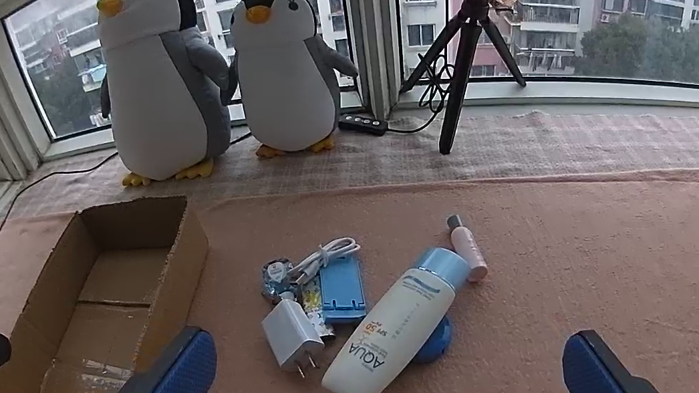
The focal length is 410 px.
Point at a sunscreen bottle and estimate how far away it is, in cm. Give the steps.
Pixel: (405, 315)
Edges: (374, 306), (422, 346)
Size in pixels = √((422 - 374)² + (346 - 306)²) = 62 px
Actual size ≈ 4.6 cm
Distance from the camera = focal length × actual size / size in pixels = 410 × 4.6 / 62 = 30.4 cm
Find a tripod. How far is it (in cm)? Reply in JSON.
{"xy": [472, 20], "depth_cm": 44.1}
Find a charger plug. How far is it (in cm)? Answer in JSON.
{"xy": [291, 333], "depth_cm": 29.6}
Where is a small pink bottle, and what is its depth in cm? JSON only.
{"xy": [472, 252], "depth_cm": 35.5}
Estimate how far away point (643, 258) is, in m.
0.350
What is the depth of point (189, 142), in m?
0.490
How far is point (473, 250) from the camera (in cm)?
35.8
